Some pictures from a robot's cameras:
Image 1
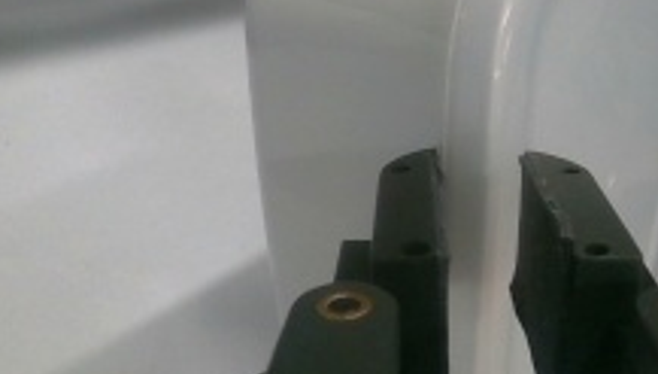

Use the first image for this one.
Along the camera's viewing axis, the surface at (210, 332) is 206 mm out.
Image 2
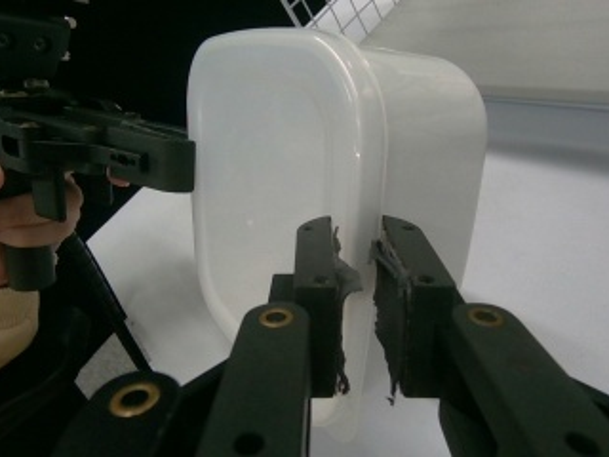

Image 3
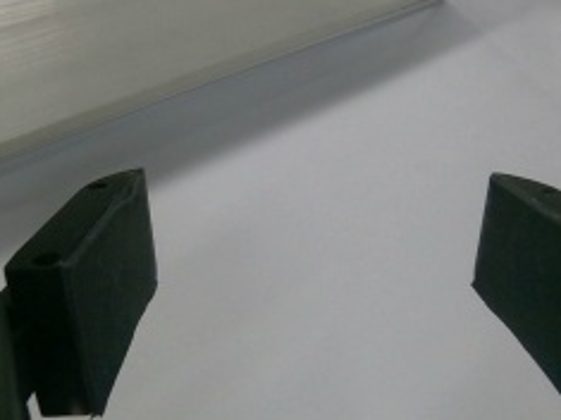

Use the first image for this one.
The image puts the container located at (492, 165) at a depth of 120 mm.
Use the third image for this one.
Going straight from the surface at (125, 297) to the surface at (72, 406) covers 21 mm.
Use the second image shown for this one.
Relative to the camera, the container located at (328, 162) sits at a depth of 112 mm.
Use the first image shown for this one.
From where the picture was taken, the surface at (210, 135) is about 248 mm away.
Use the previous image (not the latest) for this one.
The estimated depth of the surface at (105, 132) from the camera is 182 mm.
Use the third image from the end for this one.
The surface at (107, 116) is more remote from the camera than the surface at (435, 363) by 148 mm.
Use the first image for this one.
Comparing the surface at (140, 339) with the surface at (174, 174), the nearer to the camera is the surface at (140, 339).
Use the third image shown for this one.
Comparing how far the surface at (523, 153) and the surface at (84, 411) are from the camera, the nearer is the surface at (84, 411).
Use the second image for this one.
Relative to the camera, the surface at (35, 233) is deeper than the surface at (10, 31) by 33 mm.
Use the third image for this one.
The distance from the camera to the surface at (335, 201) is 266 mm.
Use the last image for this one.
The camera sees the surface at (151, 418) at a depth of 189 mm.
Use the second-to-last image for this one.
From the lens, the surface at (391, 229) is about 98 mm away.
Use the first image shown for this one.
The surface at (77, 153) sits 221 mm from the camera.
